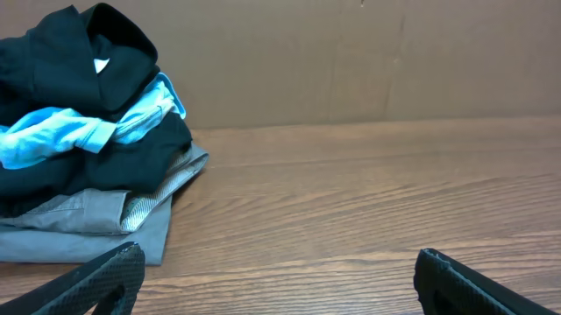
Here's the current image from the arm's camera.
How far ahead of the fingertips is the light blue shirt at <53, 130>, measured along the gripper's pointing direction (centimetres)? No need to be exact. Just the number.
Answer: 18
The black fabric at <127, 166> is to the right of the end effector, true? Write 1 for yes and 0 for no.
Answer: 0
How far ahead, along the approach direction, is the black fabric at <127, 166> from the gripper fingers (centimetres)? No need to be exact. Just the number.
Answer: 20
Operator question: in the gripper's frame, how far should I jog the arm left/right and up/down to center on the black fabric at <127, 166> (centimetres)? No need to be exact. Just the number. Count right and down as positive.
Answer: -17, 7
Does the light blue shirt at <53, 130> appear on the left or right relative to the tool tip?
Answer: left
